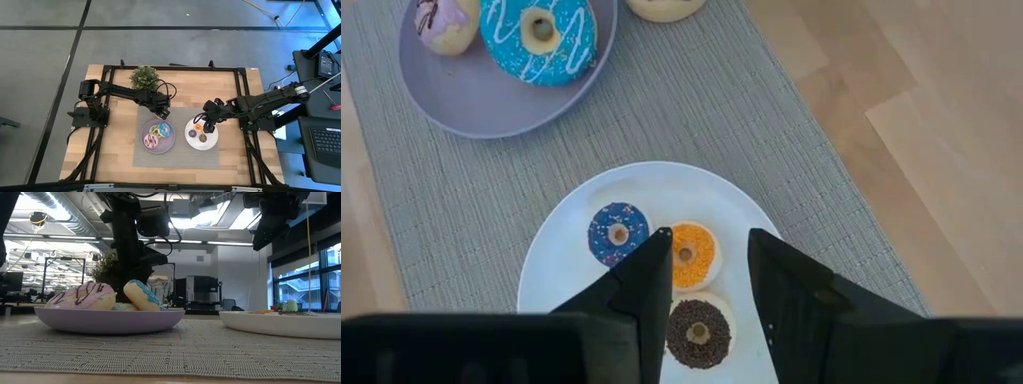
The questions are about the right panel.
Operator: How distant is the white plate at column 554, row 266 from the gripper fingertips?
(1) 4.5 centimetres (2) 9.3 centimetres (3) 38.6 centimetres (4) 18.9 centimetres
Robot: 4
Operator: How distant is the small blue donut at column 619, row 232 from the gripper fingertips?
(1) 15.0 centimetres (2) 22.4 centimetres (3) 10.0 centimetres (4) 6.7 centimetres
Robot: 1
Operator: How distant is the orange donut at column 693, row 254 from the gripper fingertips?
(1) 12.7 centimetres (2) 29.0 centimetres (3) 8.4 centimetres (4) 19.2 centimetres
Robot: 1
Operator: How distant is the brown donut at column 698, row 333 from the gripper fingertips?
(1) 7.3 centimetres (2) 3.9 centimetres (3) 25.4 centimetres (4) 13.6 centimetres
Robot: 4
